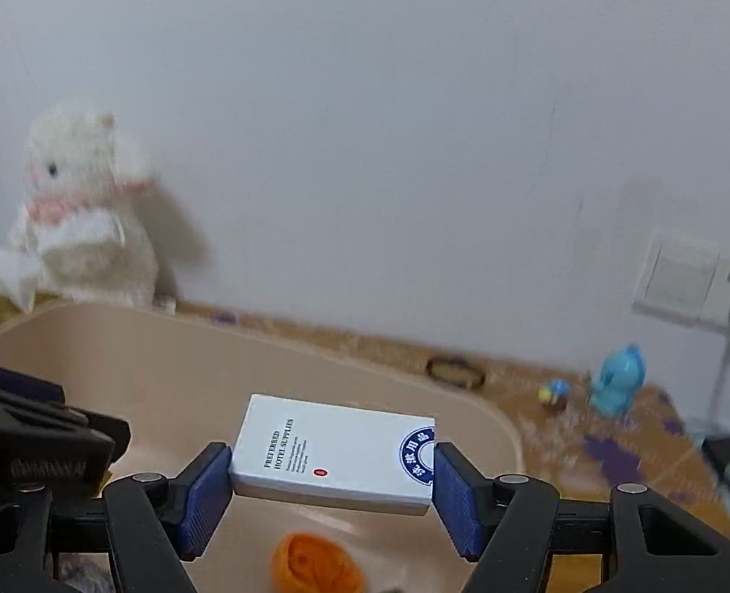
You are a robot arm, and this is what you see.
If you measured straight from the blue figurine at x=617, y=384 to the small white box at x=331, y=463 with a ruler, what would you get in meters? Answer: 0.429 m
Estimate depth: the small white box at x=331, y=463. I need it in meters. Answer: 0.131 m
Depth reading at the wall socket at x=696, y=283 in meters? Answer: 0.508 m
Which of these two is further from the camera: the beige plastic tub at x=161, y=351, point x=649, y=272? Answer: point x=649, y=272
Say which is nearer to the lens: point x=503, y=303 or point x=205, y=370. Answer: point x=205, y=370
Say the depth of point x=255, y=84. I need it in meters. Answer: 0.488 m
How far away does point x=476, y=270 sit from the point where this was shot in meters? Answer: 0.539 m
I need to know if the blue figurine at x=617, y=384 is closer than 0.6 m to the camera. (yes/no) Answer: yes
